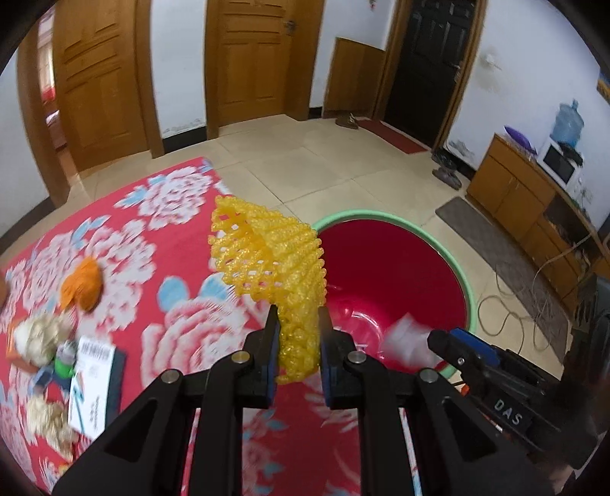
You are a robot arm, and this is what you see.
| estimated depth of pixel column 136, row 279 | 7.7 inches. |
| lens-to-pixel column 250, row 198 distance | 45.2 inches. |
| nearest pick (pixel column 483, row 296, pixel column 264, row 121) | Pixel column 483, row 296. |
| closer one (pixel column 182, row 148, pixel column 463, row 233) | Pixel column 463, row 233. |
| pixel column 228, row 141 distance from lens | 61.5 inches. |
